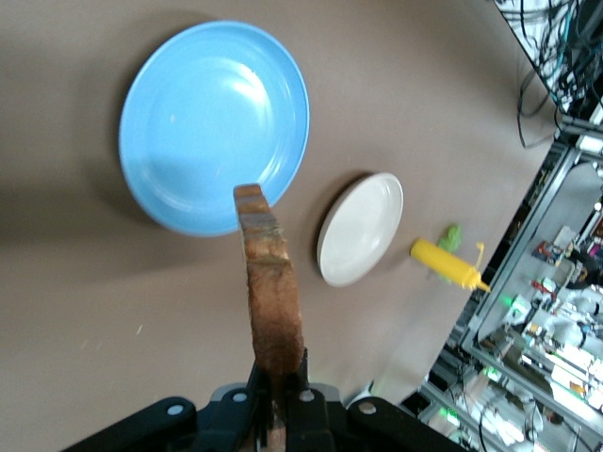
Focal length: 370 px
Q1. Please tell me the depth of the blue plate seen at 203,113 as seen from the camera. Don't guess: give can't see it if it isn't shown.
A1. 33.7 cm

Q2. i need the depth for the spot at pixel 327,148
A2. 48.8 cm

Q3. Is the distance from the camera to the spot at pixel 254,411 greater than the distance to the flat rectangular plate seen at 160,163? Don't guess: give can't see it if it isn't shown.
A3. can't see it

